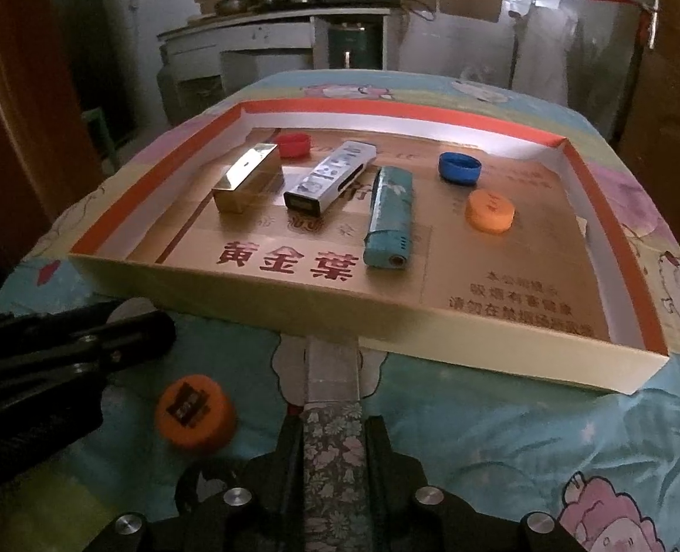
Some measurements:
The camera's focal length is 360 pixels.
closest between pixel <391, 209> and pixel <537, 365> - pixel <537, 365>
range delta pixel <194, 65> minus pixel <115, 480> - 148.6 cm
depth to pixel <561, 245> - 19.1 cm
closest to lens, pixel <531, 314> or pixel <358, 230> - pixel <531, 314>
3D dist pixel <358, 230> to pixel <115, 480> - 17.2 cm
Euclidean pixel <531, 314>–pixel <391, 209> - 9.1 cm
